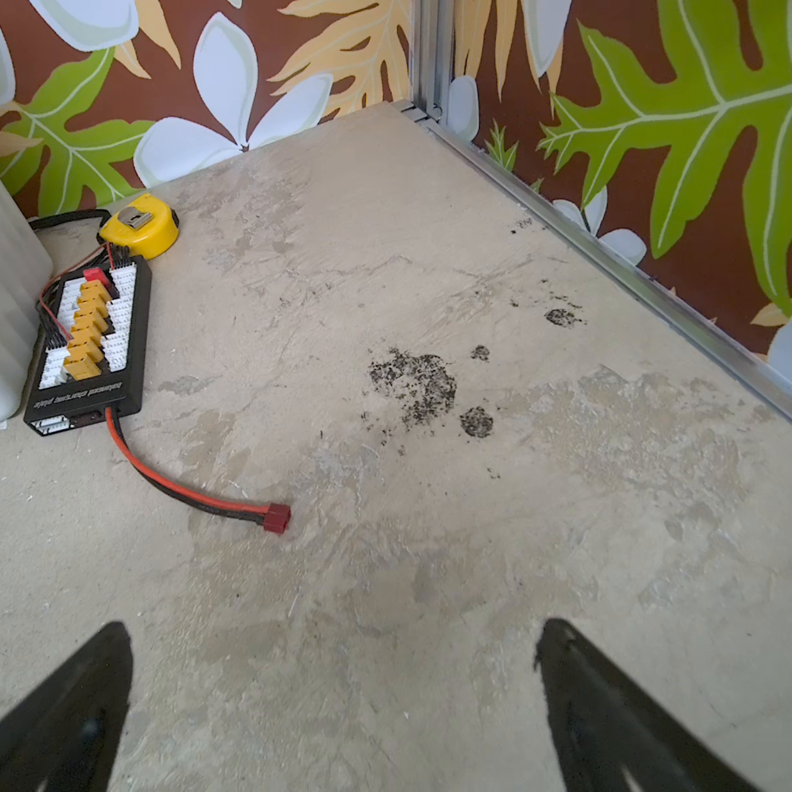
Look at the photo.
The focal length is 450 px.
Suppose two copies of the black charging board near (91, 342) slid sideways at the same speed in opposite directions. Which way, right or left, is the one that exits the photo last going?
right
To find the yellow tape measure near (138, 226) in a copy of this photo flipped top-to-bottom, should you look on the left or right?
left
